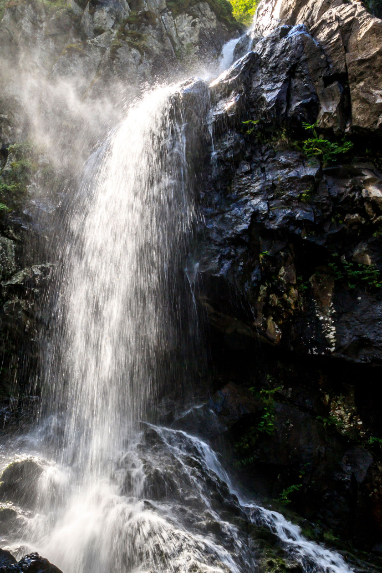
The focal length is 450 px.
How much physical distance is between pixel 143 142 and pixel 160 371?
25.2 ft

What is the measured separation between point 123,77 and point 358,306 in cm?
1554

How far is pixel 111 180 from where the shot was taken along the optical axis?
15.1 metres

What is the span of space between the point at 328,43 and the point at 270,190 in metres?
4.18

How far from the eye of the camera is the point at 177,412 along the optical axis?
1151cm

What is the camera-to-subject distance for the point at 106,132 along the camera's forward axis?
17853 mm

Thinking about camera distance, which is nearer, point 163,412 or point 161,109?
point 163,412

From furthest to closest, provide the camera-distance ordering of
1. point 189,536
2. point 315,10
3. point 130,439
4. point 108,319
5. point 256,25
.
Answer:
point 256,25, point 315,10, point 108,319, point 130,439, point 189,536

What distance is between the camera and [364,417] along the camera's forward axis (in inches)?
411

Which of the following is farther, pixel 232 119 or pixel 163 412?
pixel 232 119

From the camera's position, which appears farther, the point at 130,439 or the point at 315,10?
the point at 315,10

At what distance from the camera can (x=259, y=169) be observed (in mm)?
13053

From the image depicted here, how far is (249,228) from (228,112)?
4.03m

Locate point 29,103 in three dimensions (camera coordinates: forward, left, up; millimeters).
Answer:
(18905, 6519, 7078)

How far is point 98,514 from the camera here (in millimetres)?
7559

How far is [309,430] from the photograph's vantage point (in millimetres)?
10477

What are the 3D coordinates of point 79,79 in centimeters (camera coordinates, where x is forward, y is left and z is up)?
(2060, 487, 850)

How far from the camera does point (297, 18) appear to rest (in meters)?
15.5

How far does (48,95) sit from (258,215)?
12.0m

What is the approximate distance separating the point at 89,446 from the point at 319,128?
9.83 m

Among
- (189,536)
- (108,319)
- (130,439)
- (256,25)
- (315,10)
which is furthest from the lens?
(256,25)

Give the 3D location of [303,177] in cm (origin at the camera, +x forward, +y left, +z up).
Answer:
(1218, -270, 253)

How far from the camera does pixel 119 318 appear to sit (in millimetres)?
12668
